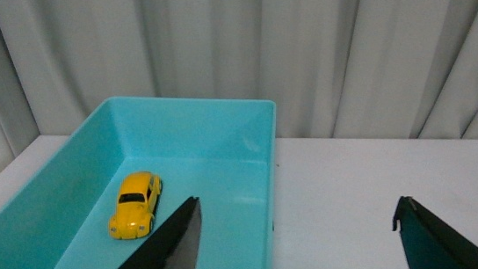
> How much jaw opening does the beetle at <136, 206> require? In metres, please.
0.044 m.
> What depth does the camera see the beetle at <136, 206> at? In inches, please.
15.8 in.
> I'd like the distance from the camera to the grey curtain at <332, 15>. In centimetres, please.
47.0 cm.
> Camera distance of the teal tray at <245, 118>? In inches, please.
19.5 in.
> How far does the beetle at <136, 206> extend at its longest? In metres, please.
0.087 m.
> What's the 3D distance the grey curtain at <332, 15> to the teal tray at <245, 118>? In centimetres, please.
18.3 cm.
